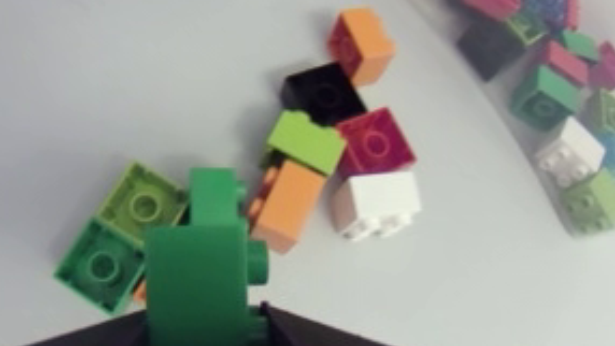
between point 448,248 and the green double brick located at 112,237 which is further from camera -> Point 448,248.
